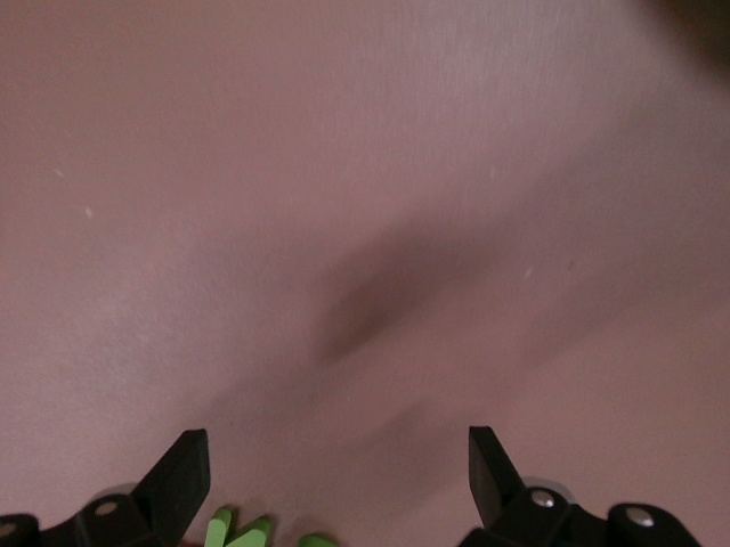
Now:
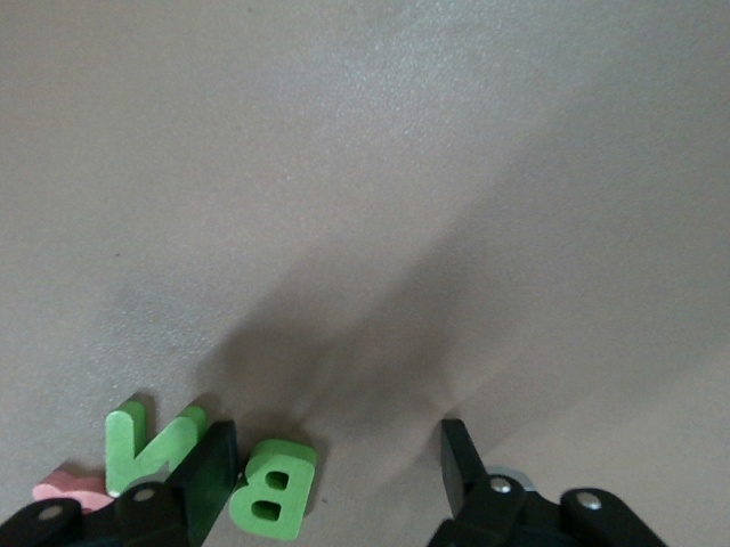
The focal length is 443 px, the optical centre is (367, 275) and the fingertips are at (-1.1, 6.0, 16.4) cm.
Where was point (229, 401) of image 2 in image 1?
[289, 508]
